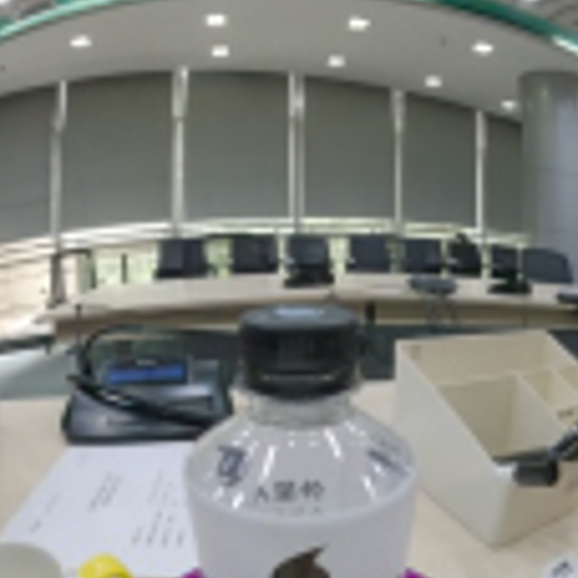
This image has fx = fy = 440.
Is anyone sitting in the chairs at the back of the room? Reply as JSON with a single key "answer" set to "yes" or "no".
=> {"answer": "no"}
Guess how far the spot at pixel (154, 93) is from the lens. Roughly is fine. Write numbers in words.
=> one hundred eighty-four inches
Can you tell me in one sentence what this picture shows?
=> A clear bottle with a dark cap stands on a table in a meeting room, with a black device, a sheet of paper and a divided holder around it and a row of dark chairs behind.
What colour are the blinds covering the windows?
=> The blinds are grey.
